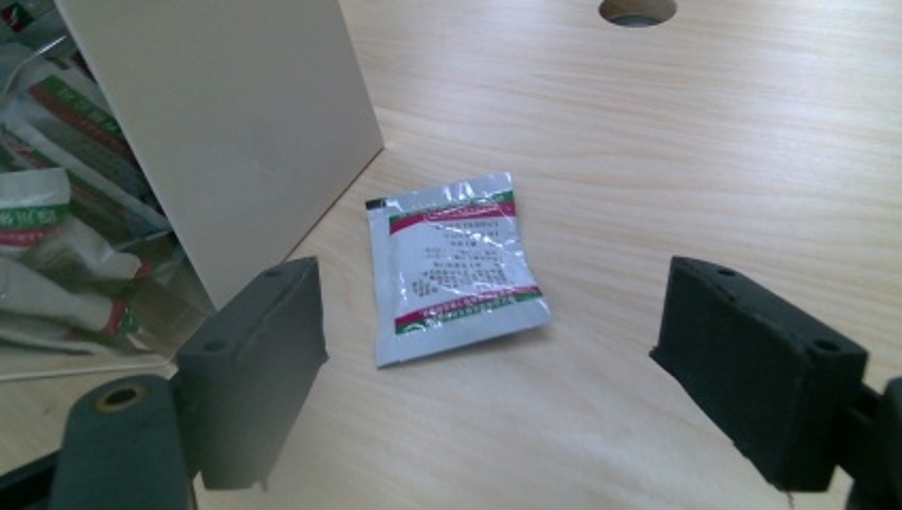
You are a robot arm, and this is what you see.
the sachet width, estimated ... 66 mm
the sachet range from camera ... 195 mm
